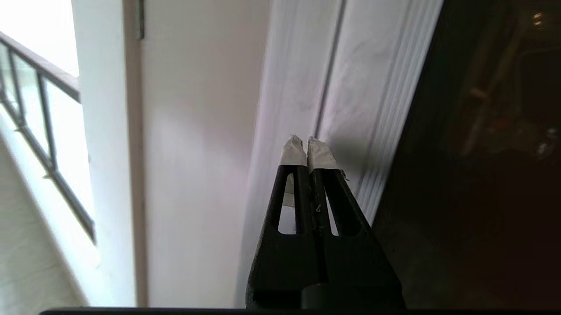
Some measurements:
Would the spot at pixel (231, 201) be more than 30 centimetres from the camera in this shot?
yes
